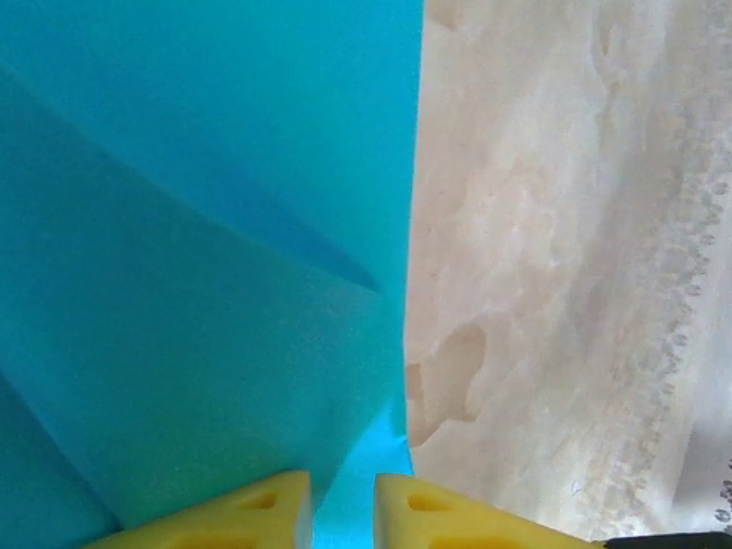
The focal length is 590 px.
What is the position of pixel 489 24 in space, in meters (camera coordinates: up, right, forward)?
(0.049, 0.024, 0.117)

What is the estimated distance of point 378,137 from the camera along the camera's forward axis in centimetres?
8.9

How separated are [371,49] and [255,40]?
2.1cm

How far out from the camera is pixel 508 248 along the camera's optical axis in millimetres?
147

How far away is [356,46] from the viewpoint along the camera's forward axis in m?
0.081

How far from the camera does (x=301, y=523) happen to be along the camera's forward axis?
7.9cm

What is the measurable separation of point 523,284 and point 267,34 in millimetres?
110

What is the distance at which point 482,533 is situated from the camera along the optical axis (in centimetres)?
7.1

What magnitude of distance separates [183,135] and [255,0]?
1.8 centimetres

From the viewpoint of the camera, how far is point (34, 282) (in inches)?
2.10

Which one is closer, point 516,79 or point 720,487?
point 516,79

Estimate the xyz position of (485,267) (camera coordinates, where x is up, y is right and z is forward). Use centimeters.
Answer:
(0.1, 2.8, 13.8)

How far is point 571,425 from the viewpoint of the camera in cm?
22.9

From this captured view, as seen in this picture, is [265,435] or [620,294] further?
[620,294]

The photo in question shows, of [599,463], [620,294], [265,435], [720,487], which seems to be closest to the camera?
[265,435]

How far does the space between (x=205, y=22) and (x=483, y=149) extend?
77mm

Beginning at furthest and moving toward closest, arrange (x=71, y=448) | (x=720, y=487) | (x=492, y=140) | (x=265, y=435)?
1. (x=720, y=487)
2. (x=492, y=140)
3. (x=265, y=435)
4. (x=71, y=448)

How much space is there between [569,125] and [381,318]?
0.096 m

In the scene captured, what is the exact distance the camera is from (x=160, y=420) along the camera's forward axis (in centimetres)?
6.7

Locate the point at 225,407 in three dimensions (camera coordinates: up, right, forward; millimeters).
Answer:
(-17, -18, 74)

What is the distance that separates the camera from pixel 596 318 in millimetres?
226

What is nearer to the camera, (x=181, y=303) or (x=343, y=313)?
(x=181, y=303)

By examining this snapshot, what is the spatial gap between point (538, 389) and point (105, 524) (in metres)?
0.150
